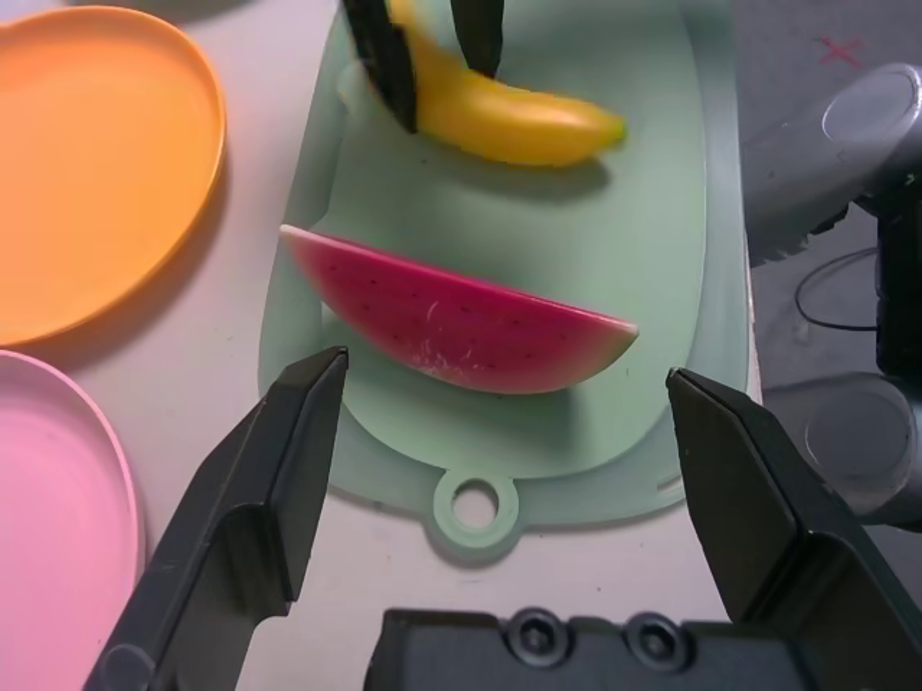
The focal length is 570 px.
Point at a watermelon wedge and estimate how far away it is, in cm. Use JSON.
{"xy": [479, 334], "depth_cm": 18.8}
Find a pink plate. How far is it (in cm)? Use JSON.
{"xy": [72, 557], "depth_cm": 23.1}
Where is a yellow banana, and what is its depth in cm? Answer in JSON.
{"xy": [494, 121], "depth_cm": 24.1}
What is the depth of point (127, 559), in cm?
22.4
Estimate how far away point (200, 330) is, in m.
0.26
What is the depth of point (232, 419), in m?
0.24
